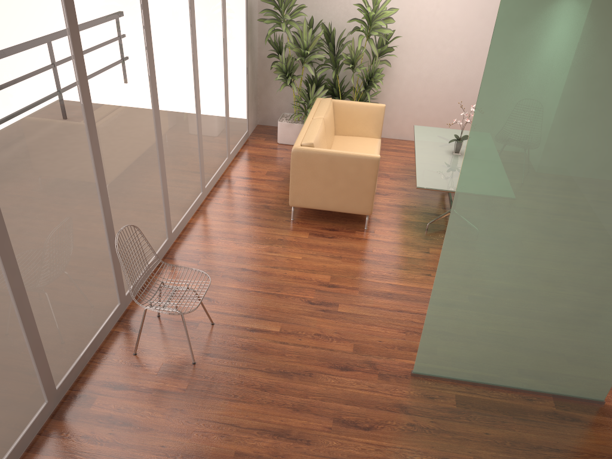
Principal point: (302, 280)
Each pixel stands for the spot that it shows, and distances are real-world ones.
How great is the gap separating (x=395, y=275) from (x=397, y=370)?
4.10 ft

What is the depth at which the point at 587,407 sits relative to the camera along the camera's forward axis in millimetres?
3614

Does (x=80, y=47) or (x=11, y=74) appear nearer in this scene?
(x=11, y=74)

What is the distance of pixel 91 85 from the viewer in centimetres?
328

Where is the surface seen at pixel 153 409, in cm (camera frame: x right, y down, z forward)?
(-96, 83, 341)

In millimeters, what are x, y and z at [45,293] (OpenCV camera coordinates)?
(-1506, 76, 3097)

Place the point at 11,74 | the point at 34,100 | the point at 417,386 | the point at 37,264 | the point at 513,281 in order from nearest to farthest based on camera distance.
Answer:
the point at 11,74
the point at 34,100
the point at 37,264
the point at 513,281
the point at 417,386

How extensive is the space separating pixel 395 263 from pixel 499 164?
7.26ft

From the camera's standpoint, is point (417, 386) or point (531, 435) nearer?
point (531, 435)

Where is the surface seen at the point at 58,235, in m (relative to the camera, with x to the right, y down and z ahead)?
(-1.45, -0.27, 3.15)

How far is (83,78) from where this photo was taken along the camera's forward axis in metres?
3.18

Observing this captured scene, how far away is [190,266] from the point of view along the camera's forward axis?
478 centimetres

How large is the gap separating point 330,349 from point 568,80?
91.3 inches

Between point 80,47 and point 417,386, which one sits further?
point 417,386

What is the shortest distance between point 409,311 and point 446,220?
1.79 meters

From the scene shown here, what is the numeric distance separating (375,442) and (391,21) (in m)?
5.26

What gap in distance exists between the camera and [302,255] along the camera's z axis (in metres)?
5.03

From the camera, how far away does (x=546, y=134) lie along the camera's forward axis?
2.71m

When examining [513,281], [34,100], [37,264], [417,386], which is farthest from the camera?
[417,386]

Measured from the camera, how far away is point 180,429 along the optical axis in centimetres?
329

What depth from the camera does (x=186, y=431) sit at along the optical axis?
10.8 ft

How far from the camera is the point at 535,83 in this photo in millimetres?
2585

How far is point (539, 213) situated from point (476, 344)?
1.01 metres
